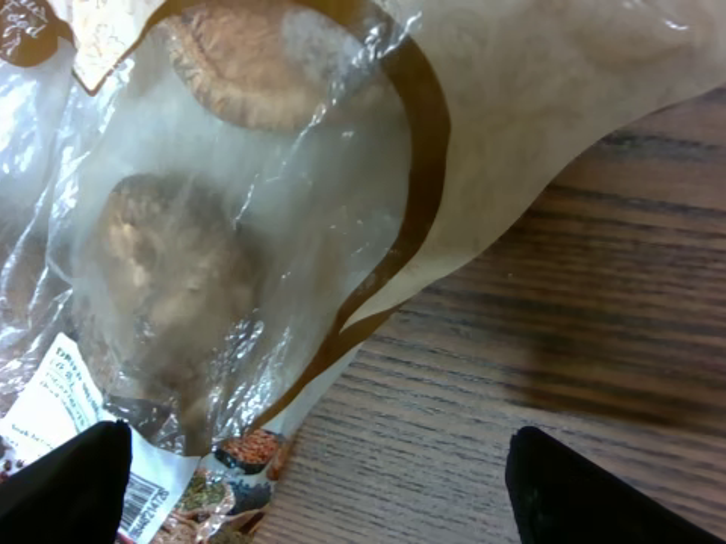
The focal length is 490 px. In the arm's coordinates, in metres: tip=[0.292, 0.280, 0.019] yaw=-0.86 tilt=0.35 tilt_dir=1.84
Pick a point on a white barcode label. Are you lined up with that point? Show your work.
White barcode label: pixel (55, 398)
Going straight down, the gripper lands at: (358, 382)
Offset right in the picture ≈ -0.070 m
Offset up in the picture ≈ -0.005 m
Picture right, in the arm's axes = (cos(yaw), sin(yaw)) = (cos(-0.86), sin(-0.86)) = (0.652, -0.758)
Picture up, in the arm's axes = (-sin(yaw), cos(yaw)) = (0.758, 0.652)
Move = offset right × picture right + offset up × picture up = -0.070 × (0.652, -0.758) + (-0.005) × (0.758, 0.652) = (-0.049, 0.050) m
Target = tip + move = (0.292, 0.280) + (-0.049, 0.050) = (0.243, 0.330) m
Distance to move = √((-0.049)² + 0.050²) = 0.070 m
Lined up (within 0.02 m)? 0.070 ≥ 0.02, so no
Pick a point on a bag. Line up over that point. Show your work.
Bag: pixel (221, 197)
Going straight down, the gripper lands at: (358, 382)
Offset right in the picture ≈ -0.025 m
Offset up in the picture ≈ 0.046 m
Picture right, in the arm's axes = (cos(yaw), sin(yaw)) = (cos(-0.86), sin(-0.86)) = (0.652, -0.758)
Picture up, in the arm's axes = (-sin(yaw), cos(yaw)) = (0.758, 0.652)
Move = offset right × picture right + offset up × picture up = -0.025 × (0.652, -0.758) + 0.046 × (0.758, 0.652) = (0.019, 0.049) m
Target = tip + move = (0.292, 0.280) + (0.019, 0.049) = (0.311, 0.329) m
Distance to move = √(0.019² + 0.049²) = 0.053 m
Lined up already (within 0.02 m)? 0.053 ≥ 0.02, so no
